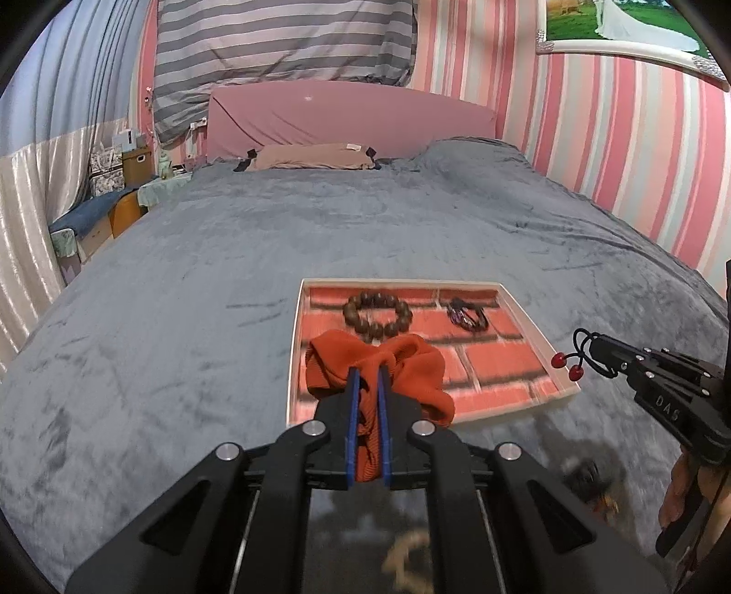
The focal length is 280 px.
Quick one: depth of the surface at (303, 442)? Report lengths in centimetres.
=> 6.7 centimetres
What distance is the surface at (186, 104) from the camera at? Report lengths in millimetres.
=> 1231 millimetres
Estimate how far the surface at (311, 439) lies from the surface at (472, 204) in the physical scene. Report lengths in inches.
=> 43.5 inches
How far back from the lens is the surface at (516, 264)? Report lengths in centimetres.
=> 59.7 centimetres
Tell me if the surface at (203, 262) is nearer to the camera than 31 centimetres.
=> no
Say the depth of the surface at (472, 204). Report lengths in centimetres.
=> 100.1 centimetres
